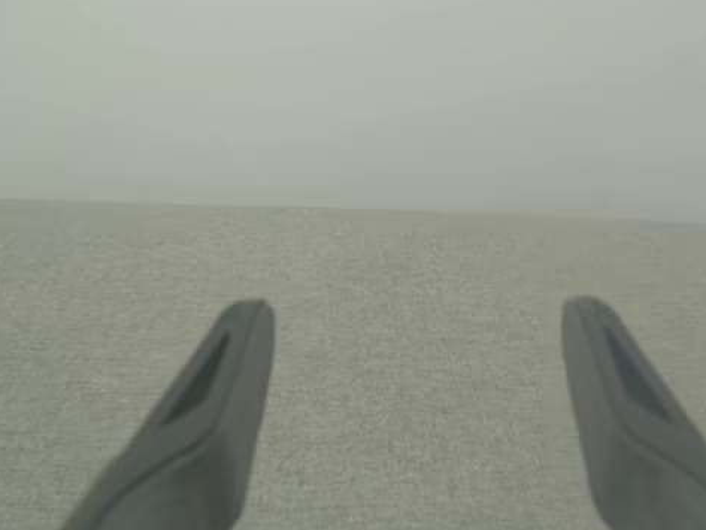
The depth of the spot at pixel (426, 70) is 618 millimetres.
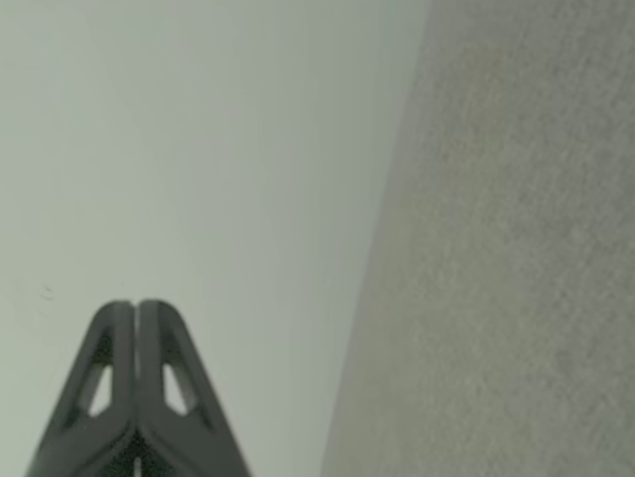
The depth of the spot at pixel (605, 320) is 213 millimetres.
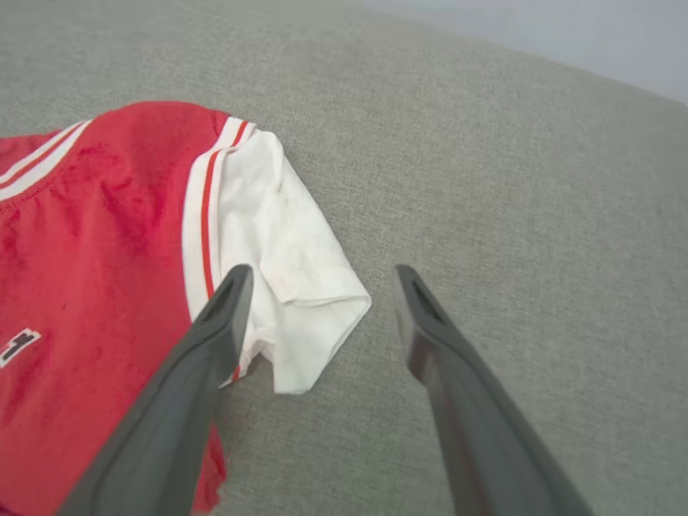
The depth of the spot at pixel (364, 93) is 246 millimetres.
